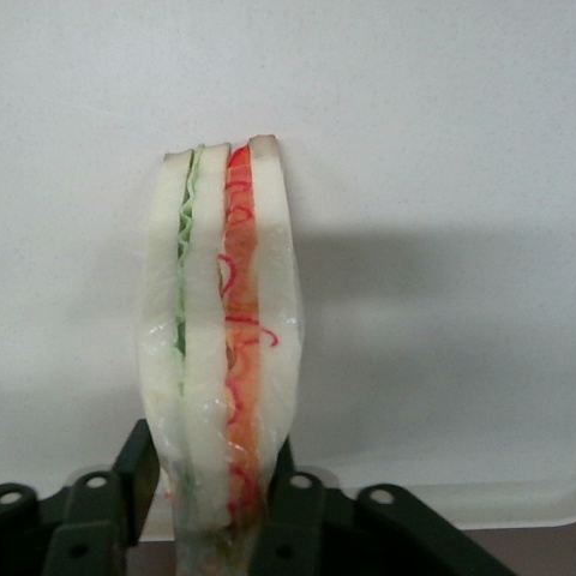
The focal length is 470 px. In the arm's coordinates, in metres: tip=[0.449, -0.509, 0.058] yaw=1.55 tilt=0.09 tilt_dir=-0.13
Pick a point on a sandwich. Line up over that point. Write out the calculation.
Sandwich: pixel (219, 361)
Going straight down, the gripper lands at: (213, 443)
Gap right in the picture ~ 0.004 m
Gap up in the picture ~ 0.041 m
Picture right, in the arm's axes = (cos(yaw), sin(yaw)) = (cos(1.55), sin(1.55)) = (0.021, 1.000)
Picture up, in the arm's axes = (-sin(yaw), cos(yaw)) = (-1.000, 0.021)
Move = gap right * picture right + gap up * picture up = 0.004 * (0.021, 1.000) + 0.041 * (-1.000, 0.021) = (-0.041, 0.005) m
New position = tip + move = (0.449, -0.509) + (-0.041, 0.005) = (0.408, -0.504) m
Length of the move = sqrt((-0.041)**2 + 0.005**2) = 0.041 m
Lined up before the move (within 0.02 m)? 0.041 >= 0.02, so no
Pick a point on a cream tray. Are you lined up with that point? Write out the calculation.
Cream tray: pixel (461, 180)
Going straight down, the gripper lands at: (213, 443)
Gap right in the picture ~ 0.100 m
Gap up in the picture ~ 0.088 m
Picture right, in the arm's axes = (cos(yaw), sin(yaw)) = (cos(1.55), sin(1.55)) = (0.021, 1.000)
Picture up, in the arm's axes = (-sin(yaw), cos(yaw)) = (-1.000, 0.021)
Move = gap right * picture right + gap up * picture up = 0.100 * (0.021, 1.000) + 0.088 * (-1.000, 0.021) = (-0.086, 0.102) m
New position = tip + move = (0.449, -0.509) + (-0.086, 0.102) = (0.363, -0.407) m
Length of the move = sqrt((-0.086)**2 + 0.102**2) = 0.133 m
Lined up (within 0.02 m)? 0.133 >= 0.02, so no
